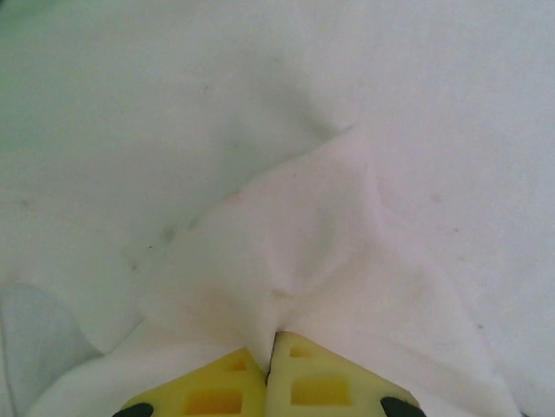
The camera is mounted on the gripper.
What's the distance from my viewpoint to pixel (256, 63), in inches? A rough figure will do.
4 inches
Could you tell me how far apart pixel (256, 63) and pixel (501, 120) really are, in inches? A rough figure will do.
3 inches
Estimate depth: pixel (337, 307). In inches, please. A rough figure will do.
4 inches
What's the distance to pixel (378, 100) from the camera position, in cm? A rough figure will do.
10 centimeters
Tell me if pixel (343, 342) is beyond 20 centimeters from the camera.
No
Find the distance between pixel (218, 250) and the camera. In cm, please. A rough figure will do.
10 centimeters
